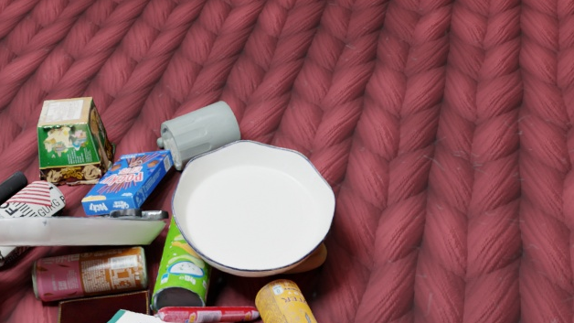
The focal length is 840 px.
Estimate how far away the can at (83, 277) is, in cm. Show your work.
Opposite edges: (32, 282), (146, 266)
Actual span ≈ 15.2 cm
Span in the image = √((146 − 32)² + (282 − 266)²) = 115 px
Depth = focal length × actual span ÷ span in the image = 840 × 15.2 ÷ 115 = 111.0 cm
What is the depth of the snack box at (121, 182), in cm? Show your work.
Opposite edges: (86, 214), (169, 152)
Actual span ≈ 15.6 cm
Span in the image = √((169 − 86)² + (214 − 152)²) = 104 px
Depth = focal length × actual span ÷ span in the image = 840 × 15.6 ÷ 104 = 126.0 cm
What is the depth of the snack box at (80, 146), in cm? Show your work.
Opposite edges: (75, 97), (75, 185)
Actual span ≈ 13.7 cm
Span in the image = 185 − 97 = 88 px
Depth = focal length × actual span ÷ span in the image = 840 × 13.7 ÷ 88 = 130.8 cm
